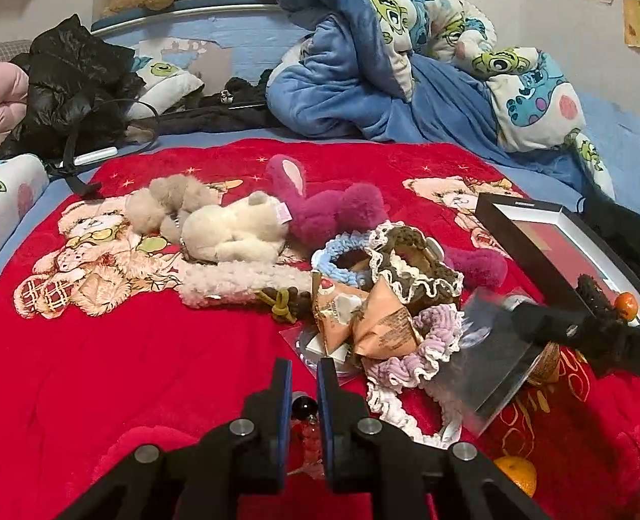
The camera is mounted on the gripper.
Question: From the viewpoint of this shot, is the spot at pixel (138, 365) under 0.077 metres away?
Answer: No.

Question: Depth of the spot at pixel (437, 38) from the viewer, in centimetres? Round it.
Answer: 91 centimetres.

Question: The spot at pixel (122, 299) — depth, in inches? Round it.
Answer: 9 inches.

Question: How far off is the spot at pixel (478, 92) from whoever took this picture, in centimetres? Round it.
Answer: 81 centimetres.

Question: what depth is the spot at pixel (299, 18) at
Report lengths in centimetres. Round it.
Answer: 73 centimetres.

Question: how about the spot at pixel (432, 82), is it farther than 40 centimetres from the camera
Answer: Yes.

